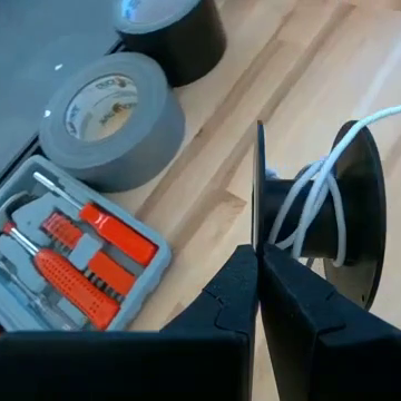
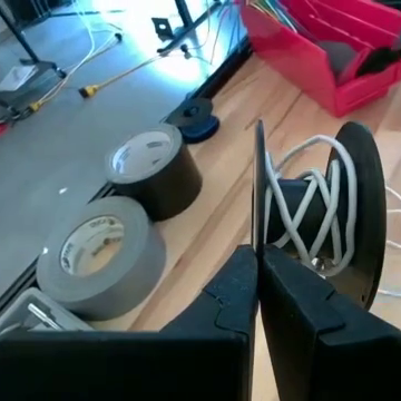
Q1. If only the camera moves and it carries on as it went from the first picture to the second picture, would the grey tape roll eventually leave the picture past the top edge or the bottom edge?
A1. The bottom edge

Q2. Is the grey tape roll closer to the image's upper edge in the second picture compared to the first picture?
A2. No

